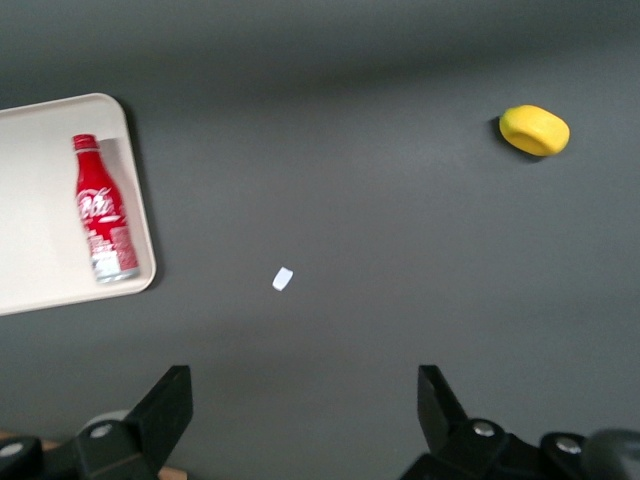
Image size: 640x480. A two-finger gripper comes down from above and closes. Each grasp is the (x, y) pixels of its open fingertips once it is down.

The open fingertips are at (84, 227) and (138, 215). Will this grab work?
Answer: Yes

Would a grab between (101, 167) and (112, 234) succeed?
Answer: No

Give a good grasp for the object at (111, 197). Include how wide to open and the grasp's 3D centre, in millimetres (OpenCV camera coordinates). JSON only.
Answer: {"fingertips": [[75, 207], [138, 194]], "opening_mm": 89, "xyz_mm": [-290, -52, 509]}

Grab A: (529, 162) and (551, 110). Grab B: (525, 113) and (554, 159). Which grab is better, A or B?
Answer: A

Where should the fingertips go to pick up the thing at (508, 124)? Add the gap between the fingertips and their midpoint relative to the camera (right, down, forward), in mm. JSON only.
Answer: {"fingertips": [[521, 160], [541, 102]], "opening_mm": 76, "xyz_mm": [262, -138, 484]}

